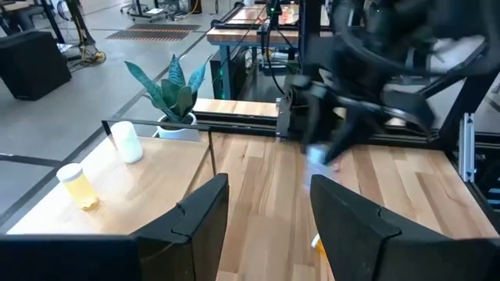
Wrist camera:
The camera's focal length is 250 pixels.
How far laterally do the gripper fingers have to travel to be aligned with the white cap at 70,172 (mm)? Tell me briefly. About 231 millimetres left, I think.
How far is the white cap at 70,172 in front of your fingers, counting only the gripper's forward direction (mm)? Tell me briefly. About 177 millimetres, forward only.
